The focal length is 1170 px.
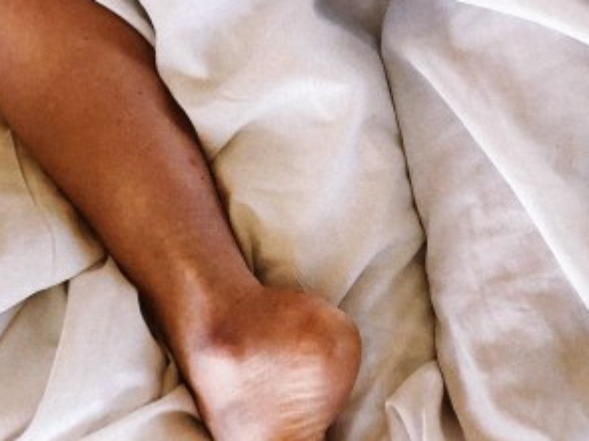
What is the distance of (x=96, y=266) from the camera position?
75 cm

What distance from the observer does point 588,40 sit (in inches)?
25.7

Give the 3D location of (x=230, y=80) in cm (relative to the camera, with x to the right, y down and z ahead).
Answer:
(-4, -9, 73)

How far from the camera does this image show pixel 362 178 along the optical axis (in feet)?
2.38

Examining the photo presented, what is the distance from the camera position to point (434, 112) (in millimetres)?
733

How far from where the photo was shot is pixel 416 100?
0.75 metres

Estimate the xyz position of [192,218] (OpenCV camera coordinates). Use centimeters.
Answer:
(-6, 0, 72)

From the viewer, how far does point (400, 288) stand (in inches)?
28.5

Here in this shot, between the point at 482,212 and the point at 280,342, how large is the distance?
0.14 metres

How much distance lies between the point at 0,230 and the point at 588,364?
0.36 metres

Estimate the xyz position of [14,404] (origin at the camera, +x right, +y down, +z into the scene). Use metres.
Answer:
(-0.16, 0.11, 0.68)

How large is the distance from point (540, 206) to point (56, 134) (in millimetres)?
318

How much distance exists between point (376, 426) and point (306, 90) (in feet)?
0.68

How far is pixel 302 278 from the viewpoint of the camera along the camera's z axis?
2.35 feet

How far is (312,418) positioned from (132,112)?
0.75 ft

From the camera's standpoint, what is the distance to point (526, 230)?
0.68 metres

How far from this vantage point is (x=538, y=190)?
654 mm

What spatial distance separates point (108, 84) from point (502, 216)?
0.87 ft
